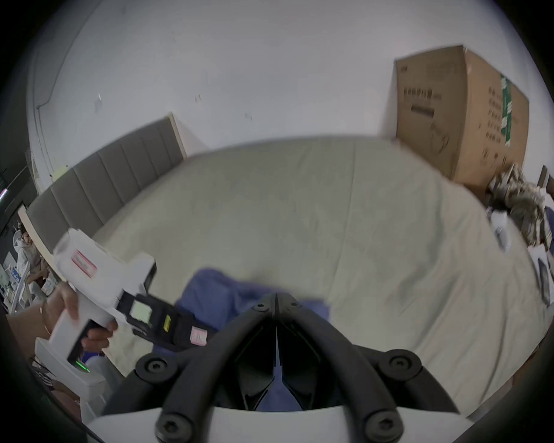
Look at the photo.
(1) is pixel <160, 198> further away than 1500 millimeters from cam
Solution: no
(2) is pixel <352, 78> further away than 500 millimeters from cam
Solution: yes
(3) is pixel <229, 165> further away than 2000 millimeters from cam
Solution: no
